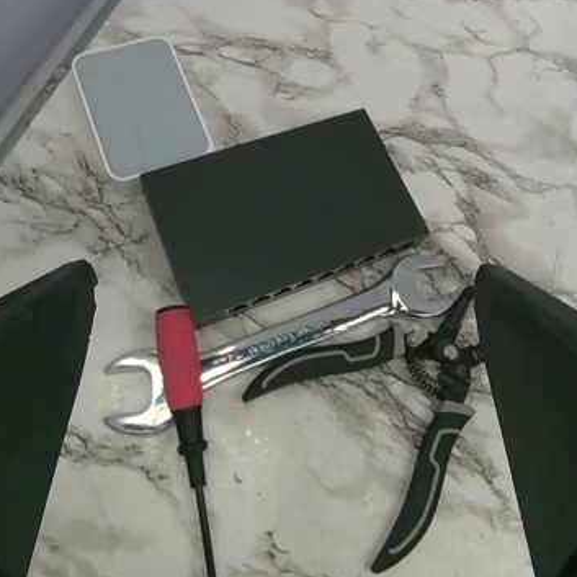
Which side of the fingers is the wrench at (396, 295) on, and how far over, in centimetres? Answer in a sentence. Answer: The side offset from the fingertips to the wrench at (396, 295) works out to 6.0cm right.
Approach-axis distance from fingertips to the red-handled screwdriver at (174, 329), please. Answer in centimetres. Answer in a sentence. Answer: Along the gripper's pointing direction, the red-handled screwdriver at (174, 329) lies ahead of the fingertips by 8.9cm.
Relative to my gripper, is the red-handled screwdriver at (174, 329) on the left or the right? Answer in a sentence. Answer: In this image, the red-handled screwdriver at (174, 329) sits on the gripper's left.
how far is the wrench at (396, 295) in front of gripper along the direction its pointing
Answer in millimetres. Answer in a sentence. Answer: Projected onto the approach axis, the distance from the fingertips to the wrench at (396, 295) comes to 132mm.
